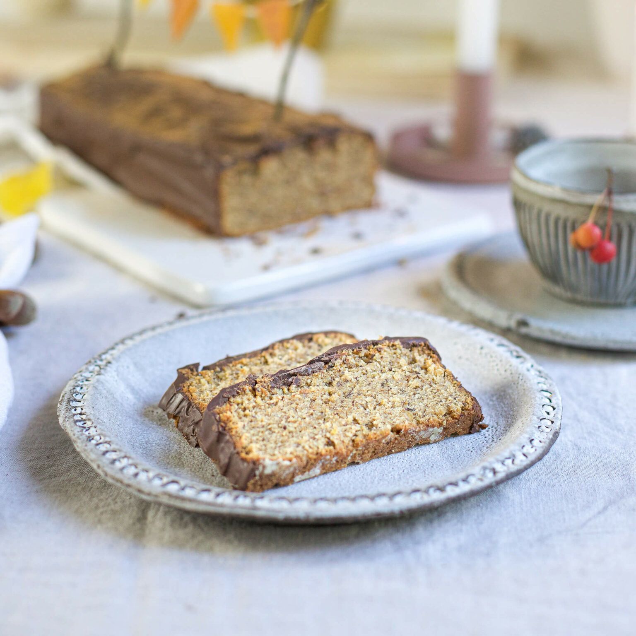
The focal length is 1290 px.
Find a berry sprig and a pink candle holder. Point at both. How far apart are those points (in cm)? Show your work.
Berry sprig: pixel (594, 231), depth ~ 64.8 cm
Pink candle holder: pixel (463, 143), depth ~ 98.5 cm
Difference across the image ~ 9.3 cm
Depth difference = 98.5 - 64.8 = 33.7 cm
Total distance = sqrt(difference across the image**2 + depth difference**2) = sqrt(9.3**2 + 33.7**2) = 35.0 cm
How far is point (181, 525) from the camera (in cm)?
52.8
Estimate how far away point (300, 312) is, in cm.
65.8
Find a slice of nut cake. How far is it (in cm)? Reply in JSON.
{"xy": [335, 411], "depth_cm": 55.4}
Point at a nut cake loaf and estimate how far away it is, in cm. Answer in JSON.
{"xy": [210, 148], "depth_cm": 81.1}
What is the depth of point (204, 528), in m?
0.526
